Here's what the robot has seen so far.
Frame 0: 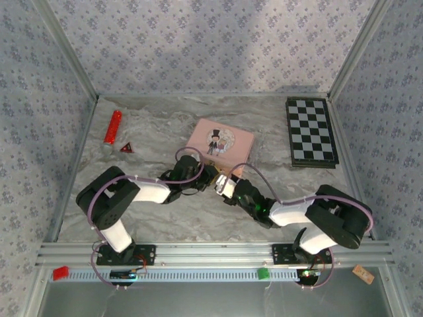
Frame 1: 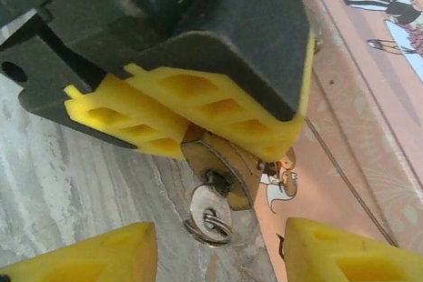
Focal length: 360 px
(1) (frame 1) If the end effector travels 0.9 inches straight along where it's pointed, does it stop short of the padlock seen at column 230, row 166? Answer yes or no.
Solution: no
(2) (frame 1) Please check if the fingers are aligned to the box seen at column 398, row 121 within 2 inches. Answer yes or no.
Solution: no
